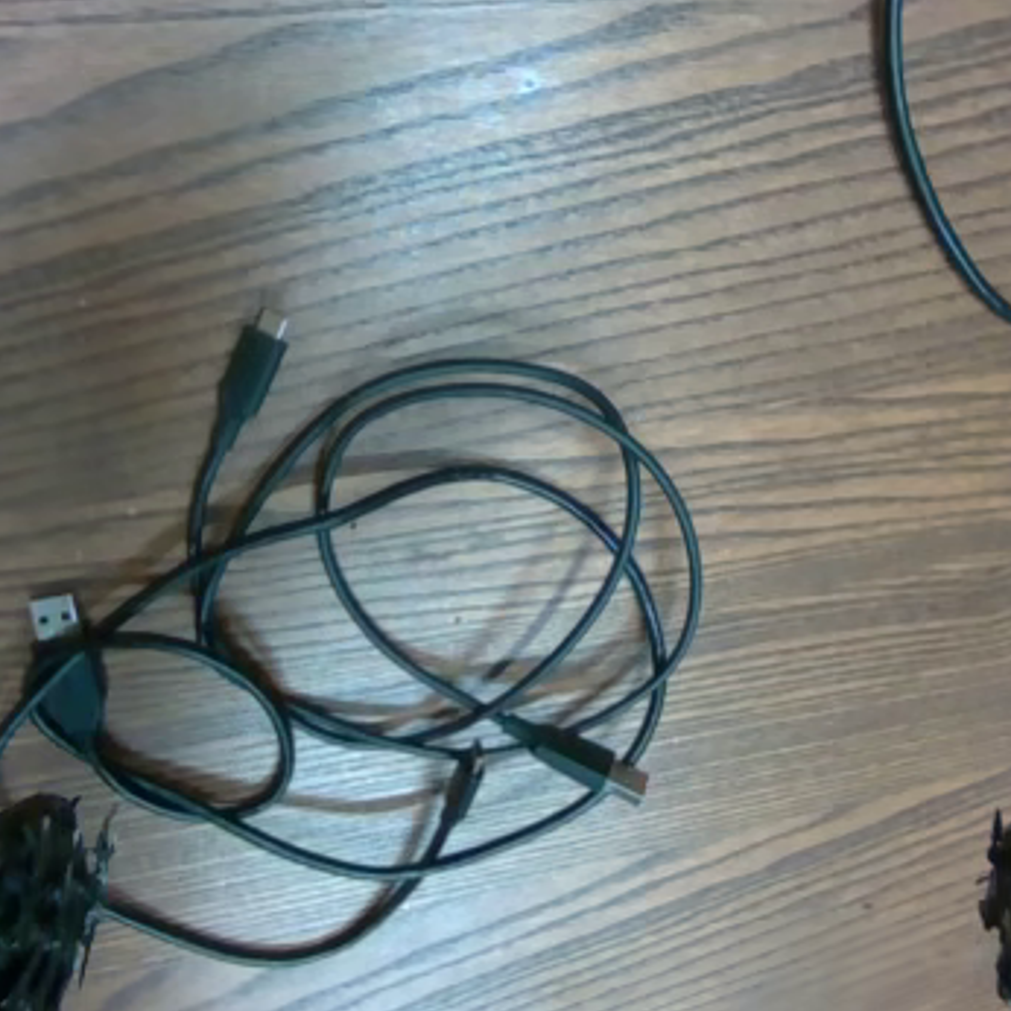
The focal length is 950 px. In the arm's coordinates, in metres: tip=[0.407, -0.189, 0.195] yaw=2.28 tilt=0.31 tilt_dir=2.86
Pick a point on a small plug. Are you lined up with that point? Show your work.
Small plug: at (562, 749)
Going straight down, the gripper lands at: (379, 440)
Error right in the picture ≈ 0.051 m
Error up in the picture ≈ -0.096 m
Picture right, in the arm's axes = (cos(yaw), sin(yaw)) = (cos(2.28), sin(2.28)) = (-0.651, 0.759)
Picture up, in the arm's axes = (-sin(yaw), cos(yaw)) = (-0.759, -0.651)
Move = error right · picture right + error up · picture up = 0.051 · (-0.651, 0.759) + (-0.096) · (-0.759, -0.651) = (0.040, 0.101) m
Goal = tip + move = (0.407, -0.189) + (0.040, 0.101) = (0.447, -0.088) m
Length of the move = √(0.040² + 0.101²) = 0.109 m
Lined up (within 0.02 m)? 0.109 ≥ 0.02, so no
